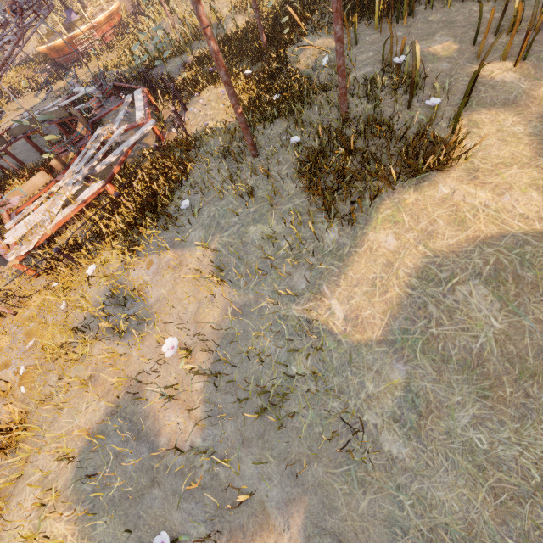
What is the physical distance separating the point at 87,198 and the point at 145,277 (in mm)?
3731

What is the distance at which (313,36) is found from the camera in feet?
28.7

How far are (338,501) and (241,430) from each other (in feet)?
4.84

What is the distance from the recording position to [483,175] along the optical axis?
4363mm

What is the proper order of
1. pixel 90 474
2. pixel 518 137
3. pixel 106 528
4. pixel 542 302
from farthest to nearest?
pixel 518 137 → pixel 90 474 → pixel 106 528 → pixel 542 302

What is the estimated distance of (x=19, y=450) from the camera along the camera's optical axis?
5102 millimetres

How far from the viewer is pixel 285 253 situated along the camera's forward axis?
4.83 metres

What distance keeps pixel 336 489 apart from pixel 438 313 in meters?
2.48

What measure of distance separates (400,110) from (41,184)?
1060 centimetres

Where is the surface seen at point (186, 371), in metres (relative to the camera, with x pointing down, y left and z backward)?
(1.61, 1.38, -4.39)

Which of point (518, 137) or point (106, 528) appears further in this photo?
point (518, 137)

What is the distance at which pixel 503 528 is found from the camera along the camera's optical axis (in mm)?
2496

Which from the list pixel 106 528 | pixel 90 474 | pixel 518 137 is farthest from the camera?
pixel 518 137

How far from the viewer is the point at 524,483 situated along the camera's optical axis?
102 inches

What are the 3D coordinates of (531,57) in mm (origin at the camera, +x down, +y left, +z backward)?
(-4377, -5313, -5547)

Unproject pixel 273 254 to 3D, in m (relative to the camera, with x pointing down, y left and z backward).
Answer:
(-0.32, -0.04, -4.92)

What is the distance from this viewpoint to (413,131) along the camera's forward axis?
5.25m

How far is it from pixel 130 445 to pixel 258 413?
89.3 inches

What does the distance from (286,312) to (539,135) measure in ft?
16.7

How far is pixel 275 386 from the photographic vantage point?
3.60 metres

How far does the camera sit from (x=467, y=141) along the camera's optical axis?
189 inches

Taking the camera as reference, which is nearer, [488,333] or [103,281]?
[488,333]
